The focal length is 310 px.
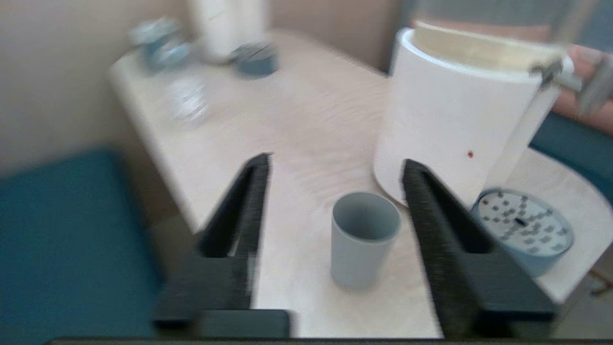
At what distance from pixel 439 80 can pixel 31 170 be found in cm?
122.6

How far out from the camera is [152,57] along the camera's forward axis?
94.5 cm

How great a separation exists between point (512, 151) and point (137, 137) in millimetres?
1213

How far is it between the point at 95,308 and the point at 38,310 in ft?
0.393

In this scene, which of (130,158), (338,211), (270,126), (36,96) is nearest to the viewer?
(338,211)

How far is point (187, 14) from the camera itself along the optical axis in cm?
106.3

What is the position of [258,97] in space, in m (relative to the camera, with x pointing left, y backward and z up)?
(0.123, -0.820, 0.204)

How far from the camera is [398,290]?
16.22 inches

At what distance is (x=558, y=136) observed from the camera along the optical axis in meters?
1.191

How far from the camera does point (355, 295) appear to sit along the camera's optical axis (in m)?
0.404

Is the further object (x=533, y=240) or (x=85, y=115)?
(x=85, y=115)

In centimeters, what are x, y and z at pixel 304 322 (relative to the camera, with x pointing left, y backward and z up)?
(0.1, -37.5, -17.6)

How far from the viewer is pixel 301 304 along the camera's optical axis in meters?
0.393

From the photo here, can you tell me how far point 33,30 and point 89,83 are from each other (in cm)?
18.6

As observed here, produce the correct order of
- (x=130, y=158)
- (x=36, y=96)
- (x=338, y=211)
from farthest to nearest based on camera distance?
(x=130, y=158)
(x=36, y=96)
(x=338, y=211)

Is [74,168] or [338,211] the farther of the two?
[74,168]

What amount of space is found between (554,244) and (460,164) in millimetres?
165

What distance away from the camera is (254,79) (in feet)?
2.999

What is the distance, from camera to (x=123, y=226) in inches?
33.09

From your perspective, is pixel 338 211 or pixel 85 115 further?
pixel 85 115

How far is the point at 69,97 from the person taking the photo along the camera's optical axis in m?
0.999

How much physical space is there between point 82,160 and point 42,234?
0.316 m

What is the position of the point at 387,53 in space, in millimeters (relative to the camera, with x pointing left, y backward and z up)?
(-432, -1645, 644)
